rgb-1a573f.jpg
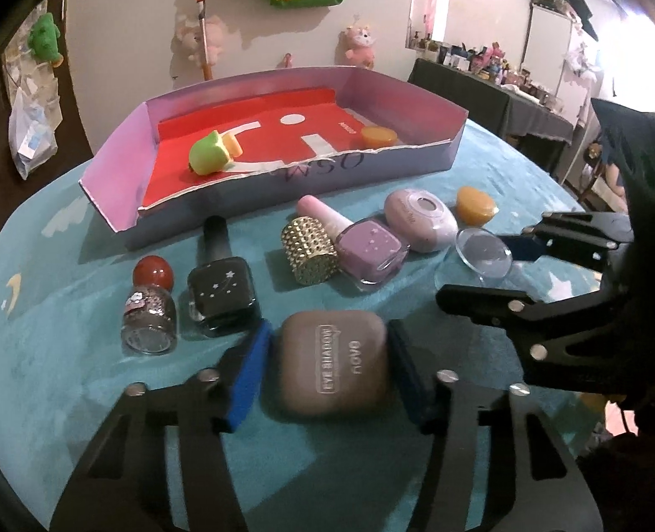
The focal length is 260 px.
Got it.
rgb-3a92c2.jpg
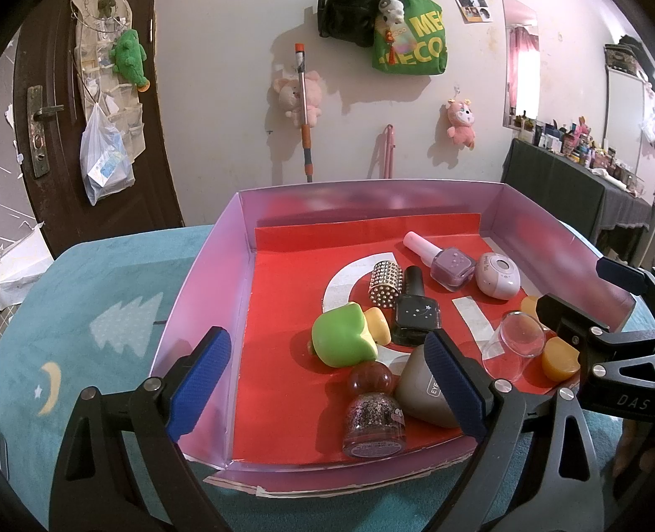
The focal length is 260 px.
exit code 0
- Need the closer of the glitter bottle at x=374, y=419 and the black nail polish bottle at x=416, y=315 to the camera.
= glitter bottle
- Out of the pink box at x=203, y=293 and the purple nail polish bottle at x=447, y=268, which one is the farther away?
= purple nail polish bottle
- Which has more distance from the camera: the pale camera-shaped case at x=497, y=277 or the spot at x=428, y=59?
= spot at x=428, y=59
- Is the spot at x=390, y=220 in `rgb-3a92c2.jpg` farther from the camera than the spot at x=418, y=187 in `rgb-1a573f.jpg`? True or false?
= true
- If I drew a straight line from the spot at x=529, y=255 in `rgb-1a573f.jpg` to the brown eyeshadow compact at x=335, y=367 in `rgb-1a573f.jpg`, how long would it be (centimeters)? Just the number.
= 14
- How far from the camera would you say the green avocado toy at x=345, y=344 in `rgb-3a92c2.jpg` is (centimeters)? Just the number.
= 14
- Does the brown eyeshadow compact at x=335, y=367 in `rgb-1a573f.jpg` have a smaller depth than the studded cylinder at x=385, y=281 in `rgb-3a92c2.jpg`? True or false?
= true
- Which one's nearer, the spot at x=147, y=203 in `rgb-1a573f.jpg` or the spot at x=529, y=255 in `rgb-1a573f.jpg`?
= spot at x=529, y=255 in `rgb-1a573f.jpg`
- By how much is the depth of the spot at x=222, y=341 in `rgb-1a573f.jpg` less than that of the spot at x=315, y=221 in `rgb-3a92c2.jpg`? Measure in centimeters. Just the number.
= 14
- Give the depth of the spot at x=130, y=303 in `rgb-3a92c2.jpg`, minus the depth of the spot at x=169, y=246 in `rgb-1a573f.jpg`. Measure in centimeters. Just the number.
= 5
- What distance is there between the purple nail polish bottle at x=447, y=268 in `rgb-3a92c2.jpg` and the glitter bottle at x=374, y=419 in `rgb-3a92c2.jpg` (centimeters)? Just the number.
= 15
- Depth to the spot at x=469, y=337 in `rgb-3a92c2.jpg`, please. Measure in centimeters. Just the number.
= 17
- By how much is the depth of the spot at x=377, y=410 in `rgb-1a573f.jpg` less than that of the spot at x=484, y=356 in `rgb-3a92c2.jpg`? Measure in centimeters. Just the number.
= 6
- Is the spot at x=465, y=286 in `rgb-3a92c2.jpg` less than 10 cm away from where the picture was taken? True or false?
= false
